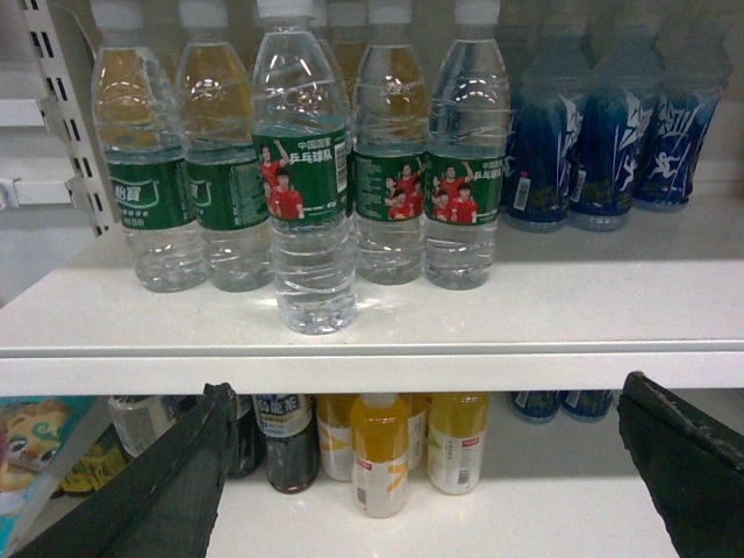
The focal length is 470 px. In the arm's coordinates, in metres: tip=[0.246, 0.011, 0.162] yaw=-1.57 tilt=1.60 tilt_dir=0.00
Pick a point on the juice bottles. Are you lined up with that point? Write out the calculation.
Juice bottles: pixel (380, 453)
Going straight down, the gripper lands: below the picture
Gap right in the picture ~ -0.013 m
Gap up in the picture ~ 0.267 m
Picture right, in the arm's axes = (cos(yaw), sin(yaw)) = (cos(-1.57), sin(-1.57)) = (0.001, -1.000)
Picture up, in the arm's axes = (-sin(yaw), cos(yaw)) = (1.000, 0.001)
Move = gap right * picture right + gap up * picture up = -0.013 * (0.001, -1.000) + 0.267 * (1.000, 0.001) = (0.267, 0.013) m
Goal = tip + move = (0.246, 0.011) + (0.267, 0.013) = (0.513, 0.024) m
Length of the move = sqrt(0.267**2 + 0.013**2) = 0.267 m
Lined up (within 0.02 m)? 0.267 >= 0.02, so no
